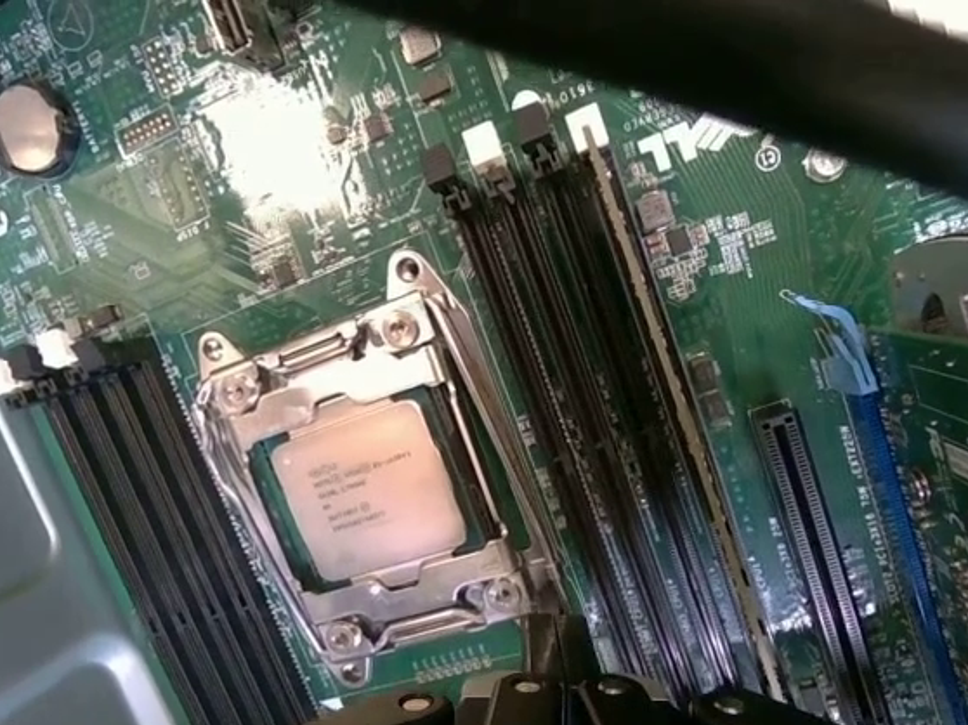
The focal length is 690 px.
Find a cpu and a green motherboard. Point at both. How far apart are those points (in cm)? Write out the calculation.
Cpu: pixel (365, 496), depth ~ 16.8 cm
Green motherboard: pixel (280, 172), depth ~ 16.3 cm
Gap across the image ~ 8.1 cm
Depth gap = 16.8 - 16.3 = 0.5 cm
Total distance = sqrt(gap across the image**2 + depth gap**2) = sqrt(8.1**2 + 0.5**2) = 8.1 cm
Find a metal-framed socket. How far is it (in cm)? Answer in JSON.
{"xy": [252, 408], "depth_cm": 17.1}
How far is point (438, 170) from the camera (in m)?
0.137
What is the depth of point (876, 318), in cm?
14.6
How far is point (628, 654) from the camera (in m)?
0.171
